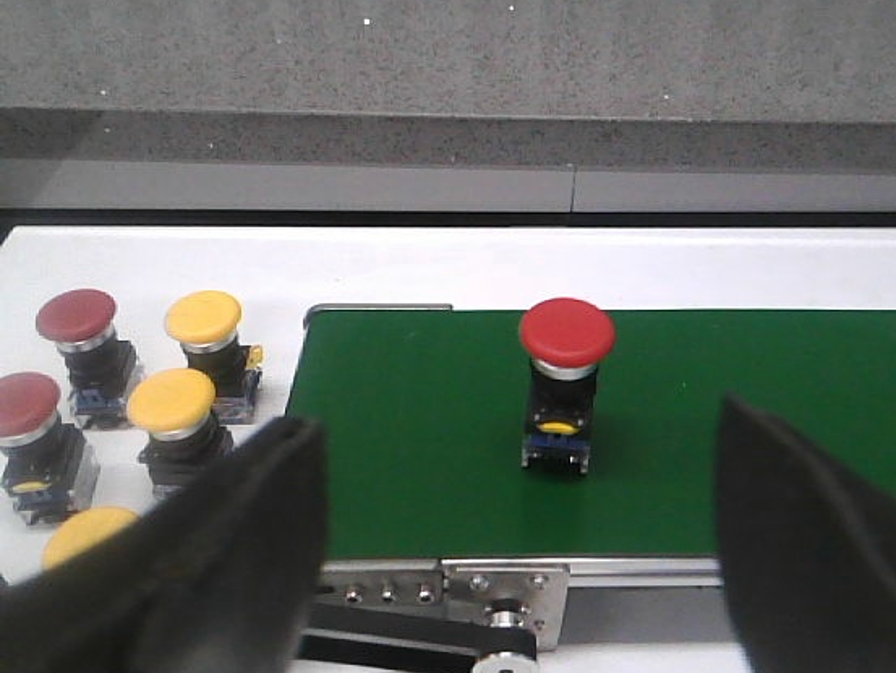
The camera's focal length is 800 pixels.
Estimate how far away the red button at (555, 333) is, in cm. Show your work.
Actual size ≈ 3.8 cm
Opposite edges: (520, 333), (614, 333)
Size in the image = 614 - 520 = 94 px
Distance = focal length · actual size / size in the image = 800 · 3.8 / 94 = 32.3 cm
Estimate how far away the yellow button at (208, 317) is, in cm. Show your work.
Actual size ≈ 3.7 cm
Opposite edges: (166, 317), (240, 317)
Size in the image = 240 - 166 = 74 px
Distance = focal length · actual size / size in the image = 800 · 3.7 / 74 = 40.0 cm
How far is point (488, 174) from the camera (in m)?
0.58
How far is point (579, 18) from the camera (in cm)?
68.7
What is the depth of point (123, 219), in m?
0.60
